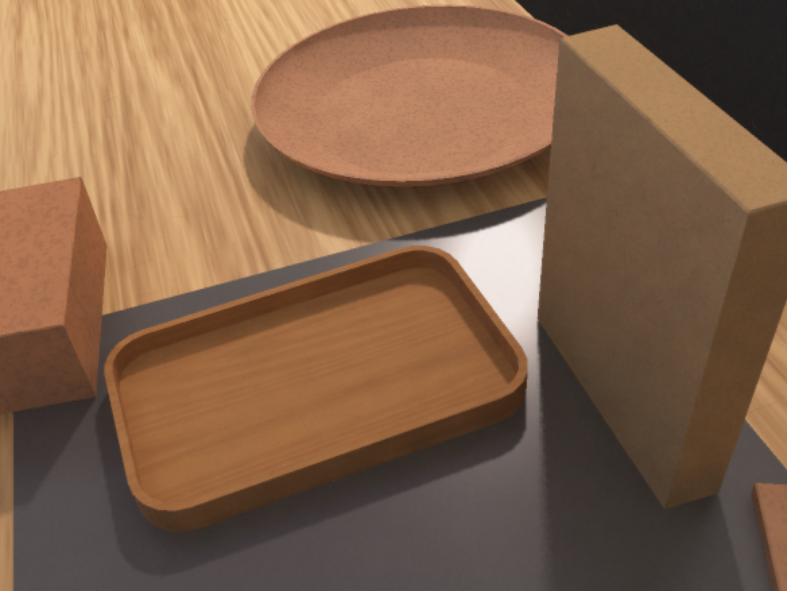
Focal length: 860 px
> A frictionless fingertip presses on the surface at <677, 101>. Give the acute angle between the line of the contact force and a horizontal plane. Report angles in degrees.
90
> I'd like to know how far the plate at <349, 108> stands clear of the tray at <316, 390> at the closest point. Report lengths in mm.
56
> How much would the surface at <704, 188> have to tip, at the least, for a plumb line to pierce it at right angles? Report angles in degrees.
90
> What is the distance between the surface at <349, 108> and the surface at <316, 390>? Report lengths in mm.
293
